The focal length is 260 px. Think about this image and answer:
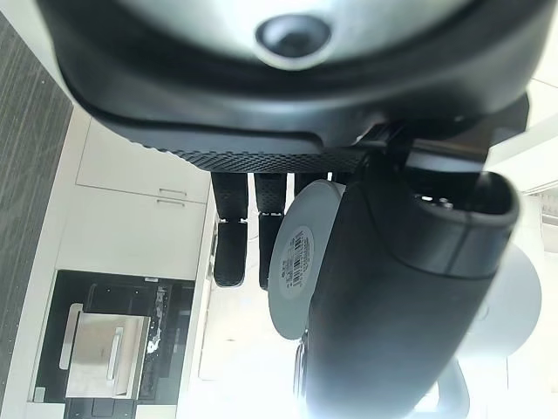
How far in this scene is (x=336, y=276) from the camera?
0.065 m

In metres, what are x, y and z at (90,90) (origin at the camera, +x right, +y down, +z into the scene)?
(-0.038, -0.025, 0.050)

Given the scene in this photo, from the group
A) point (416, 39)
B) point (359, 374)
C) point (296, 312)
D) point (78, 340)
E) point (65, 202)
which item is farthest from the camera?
point (65, 202)

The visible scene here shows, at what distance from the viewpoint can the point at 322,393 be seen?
72 mm

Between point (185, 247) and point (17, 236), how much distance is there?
25.12 inches

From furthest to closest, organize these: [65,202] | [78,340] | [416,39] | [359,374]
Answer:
[65,202]
[78,340]
[359,374]
[416,39]

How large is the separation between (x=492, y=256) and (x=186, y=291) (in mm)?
1335

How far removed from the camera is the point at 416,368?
2.39 inches

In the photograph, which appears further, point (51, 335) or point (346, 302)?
point (51, 335)

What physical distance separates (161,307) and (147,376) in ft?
0.937

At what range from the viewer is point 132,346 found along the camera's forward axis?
90.8cm

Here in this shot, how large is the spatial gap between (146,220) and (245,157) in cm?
133.8

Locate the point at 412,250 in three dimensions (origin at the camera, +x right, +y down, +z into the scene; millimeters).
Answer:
(23, 6, 51)

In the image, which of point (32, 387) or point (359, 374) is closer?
point (359, 374)

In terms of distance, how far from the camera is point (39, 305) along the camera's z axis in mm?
1093

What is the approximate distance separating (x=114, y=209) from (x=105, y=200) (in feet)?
0.194

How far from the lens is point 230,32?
1.70 inches

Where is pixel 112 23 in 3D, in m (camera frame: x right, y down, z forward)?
(-0.029, -0.031, 0.042)

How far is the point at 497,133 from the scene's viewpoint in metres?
0.054

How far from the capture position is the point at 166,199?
128.8 cm

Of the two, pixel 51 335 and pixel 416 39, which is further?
pixel 51 335

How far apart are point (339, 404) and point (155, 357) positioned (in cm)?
136.2

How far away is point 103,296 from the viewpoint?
912 mm
